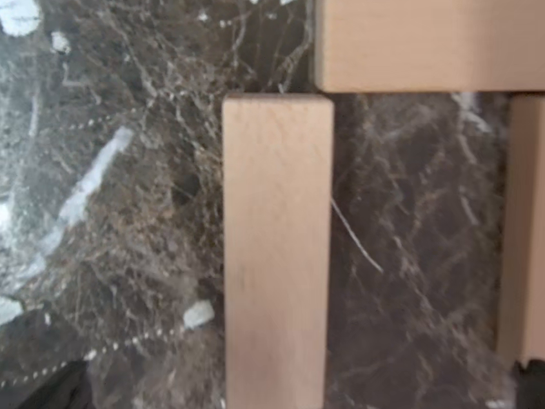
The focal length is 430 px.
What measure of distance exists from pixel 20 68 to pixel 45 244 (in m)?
0.047

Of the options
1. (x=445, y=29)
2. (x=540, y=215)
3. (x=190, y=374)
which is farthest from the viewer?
(x=190, y=374)

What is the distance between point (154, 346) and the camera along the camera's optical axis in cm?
14.7

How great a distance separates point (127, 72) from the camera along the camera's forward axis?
11.8cm

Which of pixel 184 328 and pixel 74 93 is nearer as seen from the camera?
pixel 74 93

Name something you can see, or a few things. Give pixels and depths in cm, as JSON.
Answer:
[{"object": "building blocks", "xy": [473, 33], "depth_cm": 10.8}]

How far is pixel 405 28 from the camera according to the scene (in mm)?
107

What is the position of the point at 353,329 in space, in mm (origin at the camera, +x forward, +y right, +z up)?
(152, 28, -38)

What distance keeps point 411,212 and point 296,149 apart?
0.048 m

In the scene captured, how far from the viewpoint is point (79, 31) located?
0.373 feet

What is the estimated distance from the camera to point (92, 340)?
0.472 ft

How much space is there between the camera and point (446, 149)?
134 mm

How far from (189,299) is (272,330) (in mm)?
29

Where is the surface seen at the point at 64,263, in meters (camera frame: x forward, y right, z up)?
(0.135, -0.060, -0.015)

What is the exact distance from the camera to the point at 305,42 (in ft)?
0.394

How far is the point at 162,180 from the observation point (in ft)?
0.425

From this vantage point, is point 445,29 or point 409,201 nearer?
point 445,29
